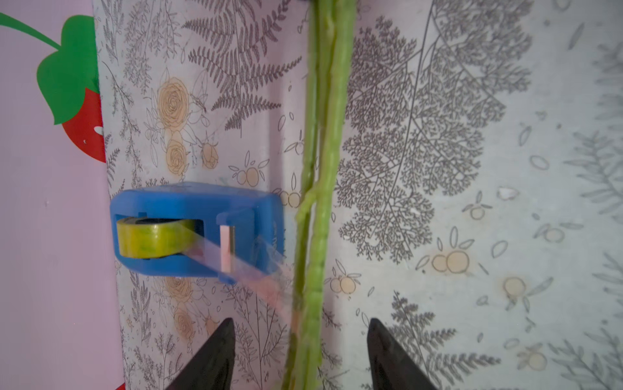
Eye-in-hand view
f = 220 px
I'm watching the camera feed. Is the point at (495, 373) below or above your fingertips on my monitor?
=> The point at (495, 373) appears below the fingertips in the frame.
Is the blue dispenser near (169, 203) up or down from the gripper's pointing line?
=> The gripper should go up.
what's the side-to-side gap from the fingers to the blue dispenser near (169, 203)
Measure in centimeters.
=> Looks like 7.7 centimeters to the left.
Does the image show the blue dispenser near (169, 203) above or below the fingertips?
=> The blue dispenser near (169, 203) appears above the fingertips in the image.
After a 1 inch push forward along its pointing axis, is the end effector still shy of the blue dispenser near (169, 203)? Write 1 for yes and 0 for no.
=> 1
